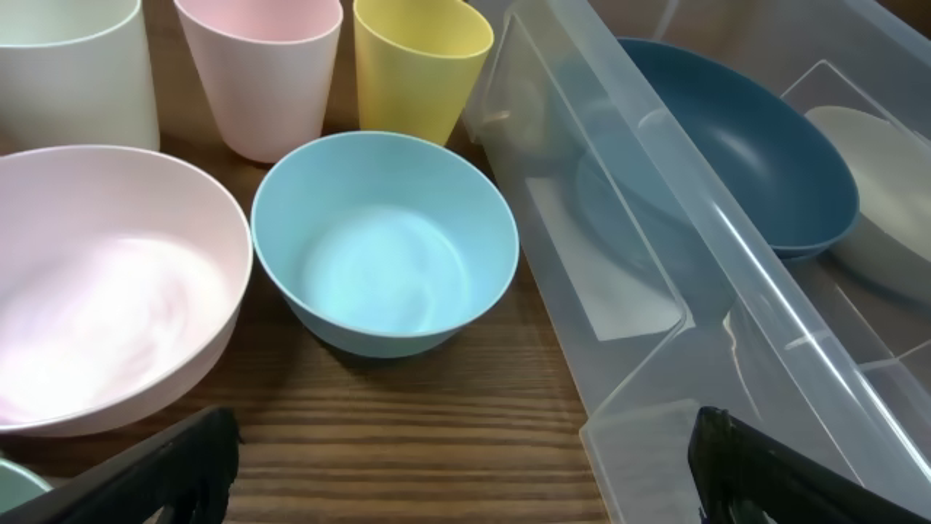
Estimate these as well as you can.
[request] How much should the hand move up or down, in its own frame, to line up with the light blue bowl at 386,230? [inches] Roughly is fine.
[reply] 1 down
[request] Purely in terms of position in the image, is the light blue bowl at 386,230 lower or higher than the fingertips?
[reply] higher
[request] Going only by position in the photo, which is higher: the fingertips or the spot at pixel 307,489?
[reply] the fingertips
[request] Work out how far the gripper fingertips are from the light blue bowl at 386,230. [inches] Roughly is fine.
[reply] 7
